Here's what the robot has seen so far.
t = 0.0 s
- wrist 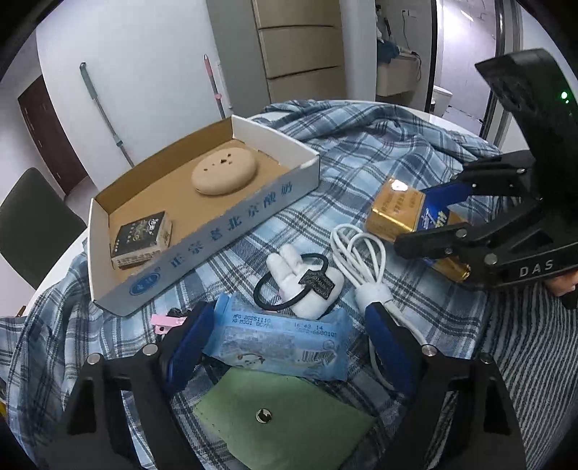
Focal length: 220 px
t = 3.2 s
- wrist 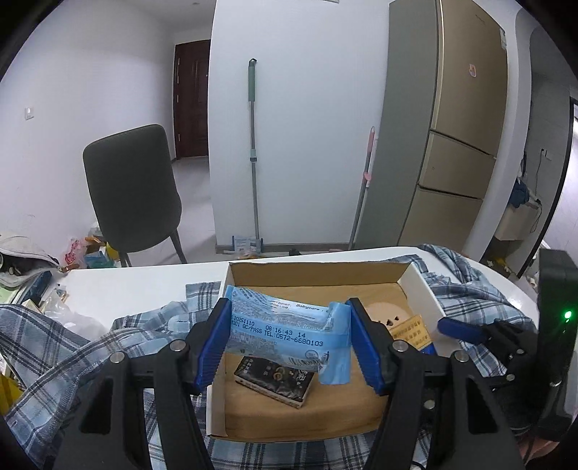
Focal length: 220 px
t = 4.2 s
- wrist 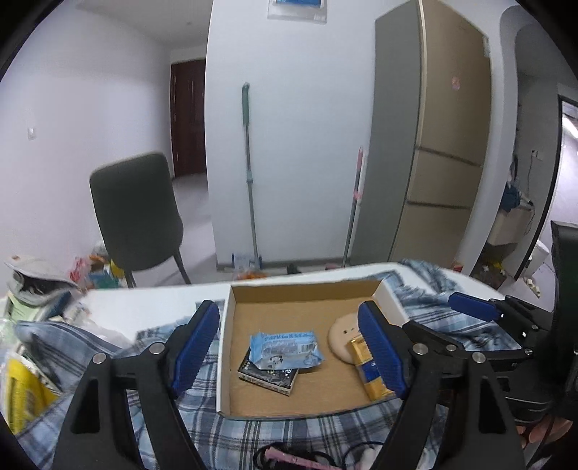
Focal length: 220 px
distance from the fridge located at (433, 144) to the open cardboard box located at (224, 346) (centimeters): 101.8
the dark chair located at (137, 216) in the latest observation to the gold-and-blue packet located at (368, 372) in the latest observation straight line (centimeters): 95.1
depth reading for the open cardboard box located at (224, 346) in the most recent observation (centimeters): 23.0
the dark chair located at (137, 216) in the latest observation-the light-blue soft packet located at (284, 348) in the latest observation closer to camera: light-blue soft packet
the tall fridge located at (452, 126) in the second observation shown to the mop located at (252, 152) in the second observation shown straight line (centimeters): 97.8
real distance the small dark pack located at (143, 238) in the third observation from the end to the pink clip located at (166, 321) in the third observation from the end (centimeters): 9.6
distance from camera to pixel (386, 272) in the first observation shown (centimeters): 15.9
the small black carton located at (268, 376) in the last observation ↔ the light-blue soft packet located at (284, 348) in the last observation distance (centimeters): 3.9
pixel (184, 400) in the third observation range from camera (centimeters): 19.2
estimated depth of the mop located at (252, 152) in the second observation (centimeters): 109.9
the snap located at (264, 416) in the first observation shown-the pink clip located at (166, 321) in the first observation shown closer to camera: snap
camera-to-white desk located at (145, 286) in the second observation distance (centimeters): 26.1
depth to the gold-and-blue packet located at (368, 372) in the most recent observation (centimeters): 21.4
